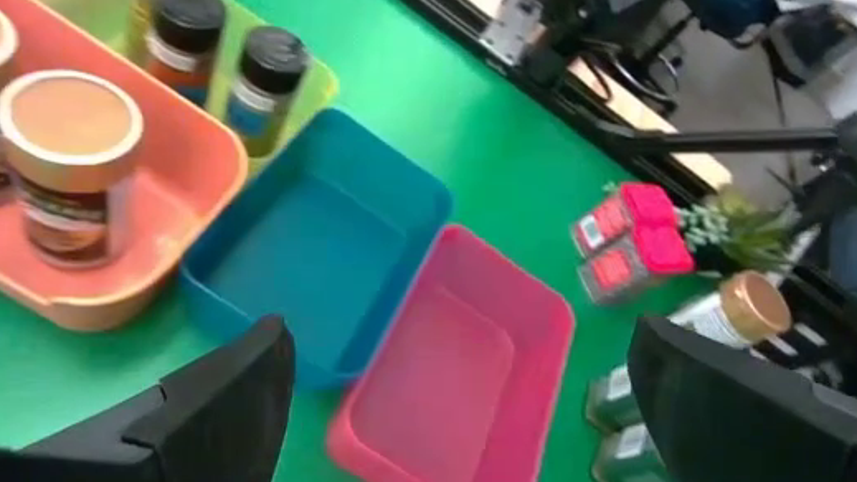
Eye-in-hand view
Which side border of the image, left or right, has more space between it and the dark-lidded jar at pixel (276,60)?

right

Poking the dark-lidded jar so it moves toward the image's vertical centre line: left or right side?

left

